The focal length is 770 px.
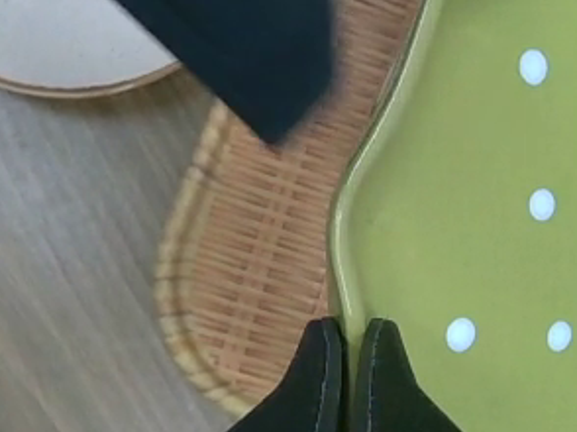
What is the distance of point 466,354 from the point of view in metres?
0.162

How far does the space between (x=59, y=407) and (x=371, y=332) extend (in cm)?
23.5

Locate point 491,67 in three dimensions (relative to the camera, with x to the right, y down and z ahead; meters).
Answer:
(0.043, -0.031, 0.160)

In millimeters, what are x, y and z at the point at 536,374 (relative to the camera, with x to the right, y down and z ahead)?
(57, 36, 170)

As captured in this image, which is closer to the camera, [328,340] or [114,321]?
[328,340]

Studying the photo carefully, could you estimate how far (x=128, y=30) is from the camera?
0.325 m

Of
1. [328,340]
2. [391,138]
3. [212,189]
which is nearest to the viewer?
[328,340]

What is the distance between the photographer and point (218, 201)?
1.043 ft

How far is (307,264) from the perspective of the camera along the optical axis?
322mm

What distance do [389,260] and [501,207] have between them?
0.094 ft

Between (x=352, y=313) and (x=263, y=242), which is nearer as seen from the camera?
(x=352, y=313)

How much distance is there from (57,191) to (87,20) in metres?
0.071

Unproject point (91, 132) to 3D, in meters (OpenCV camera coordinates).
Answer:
(-0.082, -0.035, 0.339)

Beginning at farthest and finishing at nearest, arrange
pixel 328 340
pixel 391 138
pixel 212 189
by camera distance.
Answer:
pixel 212 189
pixel 391 138
pixel 328 340

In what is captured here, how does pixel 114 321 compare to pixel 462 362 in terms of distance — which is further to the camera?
pixel 114 321

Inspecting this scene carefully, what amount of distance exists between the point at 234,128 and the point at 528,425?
18.5 cm

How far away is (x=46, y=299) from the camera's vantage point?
1.099 feet

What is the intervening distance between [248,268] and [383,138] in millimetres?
177

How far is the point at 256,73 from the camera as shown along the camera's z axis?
0.310 ft

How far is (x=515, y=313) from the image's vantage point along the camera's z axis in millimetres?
166

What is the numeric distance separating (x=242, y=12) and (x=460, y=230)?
3.24 inches

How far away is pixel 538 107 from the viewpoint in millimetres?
164

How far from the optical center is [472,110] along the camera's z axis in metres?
0.158
